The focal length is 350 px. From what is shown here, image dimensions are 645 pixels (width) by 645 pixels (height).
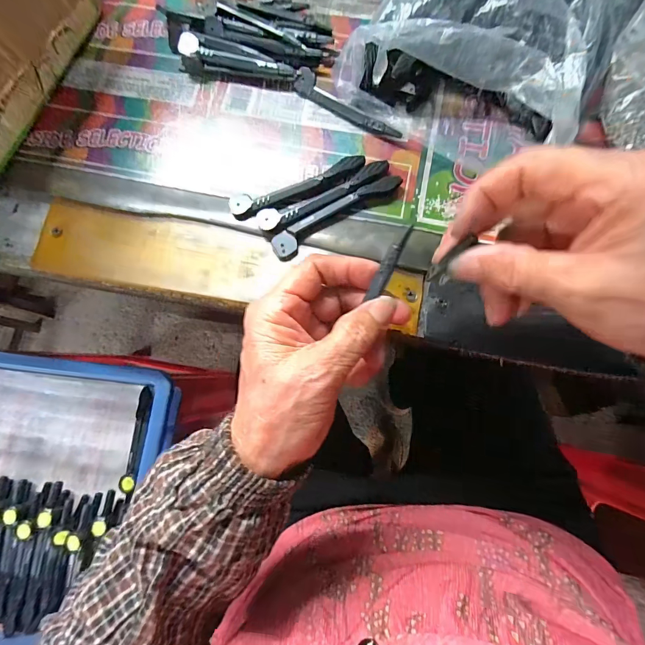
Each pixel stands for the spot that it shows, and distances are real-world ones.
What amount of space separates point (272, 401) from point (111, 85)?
0.313m

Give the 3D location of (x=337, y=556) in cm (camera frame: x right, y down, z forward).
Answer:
(1.3, 19.8, 29.2)

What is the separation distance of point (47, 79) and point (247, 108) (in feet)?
0.541

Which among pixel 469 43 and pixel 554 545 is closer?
pixel 469 43

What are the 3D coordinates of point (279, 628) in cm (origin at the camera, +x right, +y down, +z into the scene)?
(-3.0, 21.1, 23.8)

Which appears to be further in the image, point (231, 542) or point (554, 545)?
point (554, 545)

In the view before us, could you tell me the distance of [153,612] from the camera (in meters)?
0.185

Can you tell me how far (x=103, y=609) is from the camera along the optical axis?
0.189m

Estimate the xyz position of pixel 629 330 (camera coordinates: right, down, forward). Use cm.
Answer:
(12.4, 0.3, 13.9)

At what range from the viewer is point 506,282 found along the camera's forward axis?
6.13 inches

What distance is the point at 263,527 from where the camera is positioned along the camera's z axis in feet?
0.608

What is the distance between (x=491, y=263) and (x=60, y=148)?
0.338m

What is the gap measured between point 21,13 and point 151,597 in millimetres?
367

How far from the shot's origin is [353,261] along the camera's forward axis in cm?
19.4

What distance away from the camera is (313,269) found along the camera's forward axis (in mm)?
189

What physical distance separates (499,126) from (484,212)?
16.6 centimetres

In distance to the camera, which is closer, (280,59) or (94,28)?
(280,59)

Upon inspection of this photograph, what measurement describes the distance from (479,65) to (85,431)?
517 mm

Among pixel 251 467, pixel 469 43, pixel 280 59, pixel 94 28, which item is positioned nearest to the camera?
pixel 251 467

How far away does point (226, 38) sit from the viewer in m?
0.280

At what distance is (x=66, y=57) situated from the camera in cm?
29.2

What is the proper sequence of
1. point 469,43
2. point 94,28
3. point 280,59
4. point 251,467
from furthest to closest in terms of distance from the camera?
1. point 94,28
2. point 280,59
3. point 469,43
4. point 251,467

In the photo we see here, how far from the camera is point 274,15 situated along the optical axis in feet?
0.944
